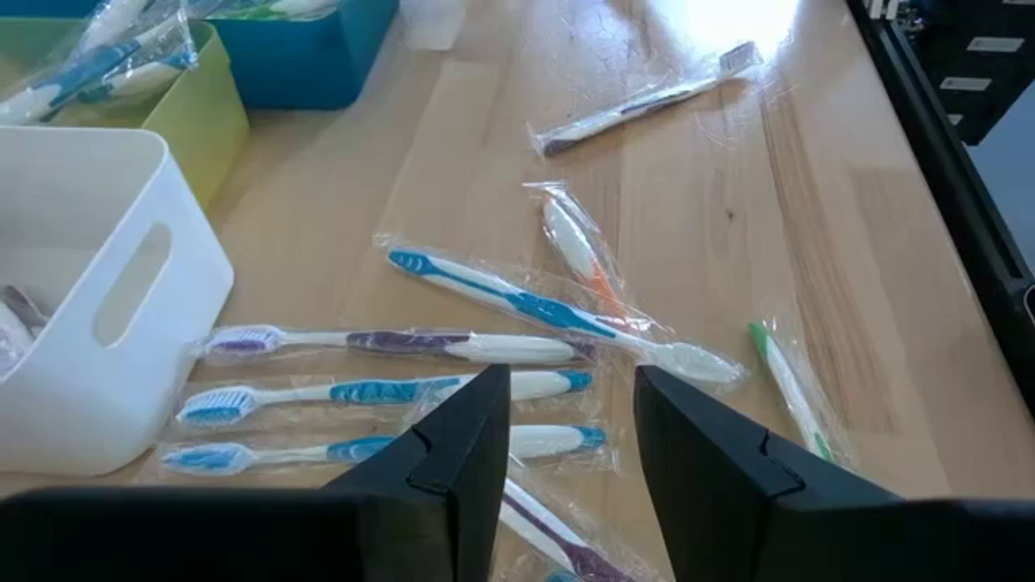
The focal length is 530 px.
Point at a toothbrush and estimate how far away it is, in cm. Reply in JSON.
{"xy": [688, 361], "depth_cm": 23.5}
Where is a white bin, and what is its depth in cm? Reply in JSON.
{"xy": [114, 253], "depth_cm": 20.0}
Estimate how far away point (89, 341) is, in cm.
19.1
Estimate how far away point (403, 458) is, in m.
0.07
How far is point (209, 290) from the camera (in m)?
0.26
